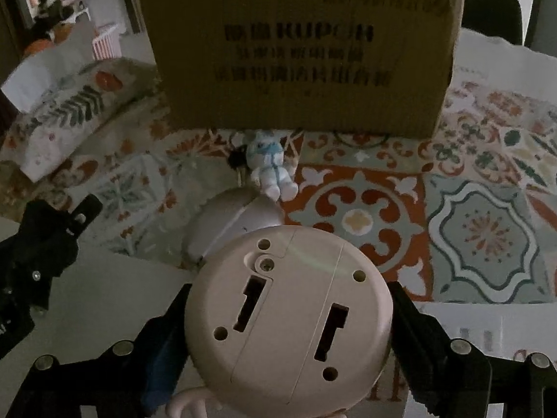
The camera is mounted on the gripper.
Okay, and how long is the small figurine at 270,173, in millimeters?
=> 49 millimeters
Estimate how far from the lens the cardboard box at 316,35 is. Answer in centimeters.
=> 17.5 centimeters
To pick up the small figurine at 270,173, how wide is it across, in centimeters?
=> 2.5 centimeters
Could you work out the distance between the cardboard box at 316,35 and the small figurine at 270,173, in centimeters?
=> 9.9 centimeters
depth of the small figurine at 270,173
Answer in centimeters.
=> 19.1 centimeters
